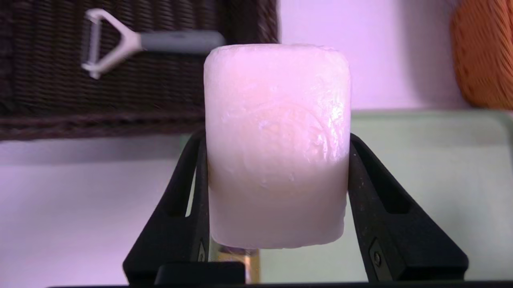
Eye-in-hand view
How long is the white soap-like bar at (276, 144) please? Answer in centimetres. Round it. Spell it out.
Nine centimetres

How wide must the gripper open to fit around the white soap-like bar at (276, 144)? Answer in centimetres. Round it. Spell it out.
Six centimetres

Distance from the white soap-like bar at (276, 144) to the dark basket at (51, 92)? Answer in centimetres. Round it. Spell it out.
Twenty-eight centimetres

